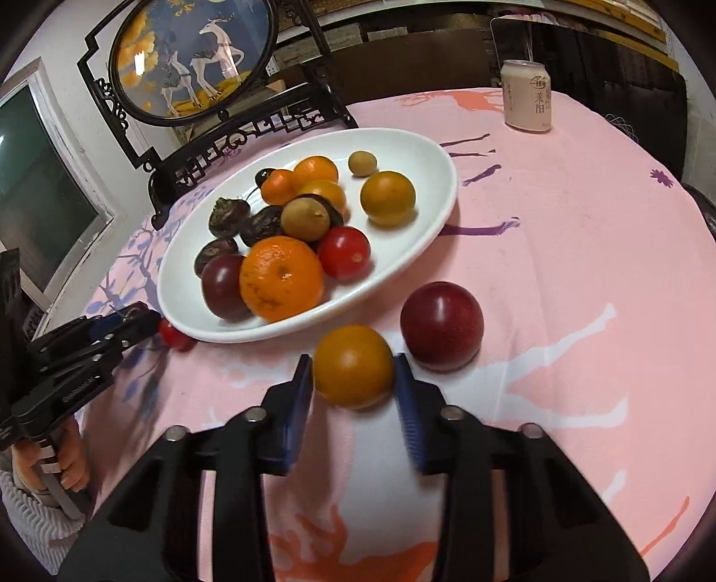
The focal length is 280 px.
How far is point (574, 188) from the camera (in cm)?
15.8
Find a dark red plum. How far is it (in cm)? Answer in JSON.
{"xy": [442, 326], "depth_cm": 10.1}
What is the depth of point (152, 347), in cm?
19.2
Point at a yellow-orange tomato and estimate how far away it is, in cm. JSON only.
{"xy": [354, 366], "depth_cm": 10.3}
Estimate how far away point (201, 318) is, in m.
0.165
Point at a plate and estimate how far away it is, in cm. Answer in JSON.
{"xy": [416, 152], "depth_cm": 20.7}
